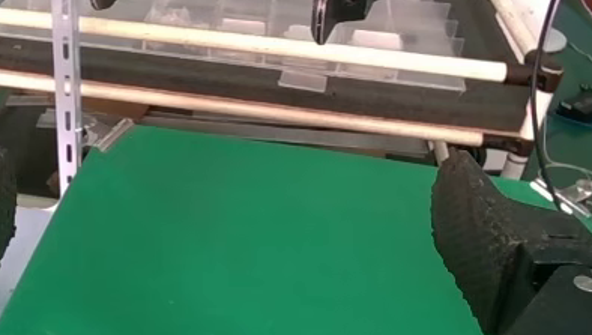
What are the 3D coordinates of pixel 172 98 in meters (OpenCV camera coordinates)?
(-0.185, -0.103, 0.953)

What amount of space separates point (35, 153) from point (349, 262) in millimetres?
1023

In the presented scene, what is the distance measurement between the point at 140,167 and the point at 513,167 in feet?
1.846

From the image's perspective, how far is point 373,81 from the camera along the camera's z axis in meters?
1.019

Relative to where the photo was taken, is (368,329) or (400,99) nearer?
(368,329)

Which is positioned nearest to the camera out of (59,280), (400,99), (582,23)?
(59,280)

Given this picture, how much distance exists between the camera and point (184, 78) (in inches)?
38.67

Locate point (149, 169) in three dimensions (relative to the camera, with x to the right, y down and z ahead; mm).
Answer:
(-173, 2, 754)

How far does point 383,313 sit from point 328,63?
0.476 meters

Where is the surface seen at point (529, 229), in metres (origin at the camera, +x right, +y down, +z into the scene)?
(0.044, 0.012, 0.135)

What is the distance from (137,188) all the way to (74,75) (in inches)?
5.71

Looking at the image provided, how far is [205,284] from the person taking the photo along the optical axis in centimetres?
63.1

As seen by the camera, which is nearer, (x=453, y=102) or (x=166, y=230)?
(x=166, y=230)

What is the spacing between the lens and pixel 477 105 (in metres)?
0.997

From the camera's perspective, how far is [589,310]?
0.356ft

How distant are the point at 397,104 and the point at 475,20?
29.4cm

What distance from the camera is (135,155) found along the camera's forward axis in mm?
770

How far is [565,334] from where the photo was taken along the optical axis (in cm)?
10.3

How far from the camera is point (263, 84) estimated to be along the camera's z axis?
39.13 inches

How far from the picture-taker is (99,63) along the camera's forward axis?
98.2 centimetres

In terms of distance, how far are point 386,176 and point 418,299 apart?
0.630 feet

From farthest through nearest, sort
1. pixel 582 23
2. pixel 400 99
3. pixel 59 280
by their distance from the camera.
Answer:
pixel 582 23, pixel 400 99, pixel 59 280

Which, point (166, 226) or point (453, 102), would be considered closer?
point (166, 226)
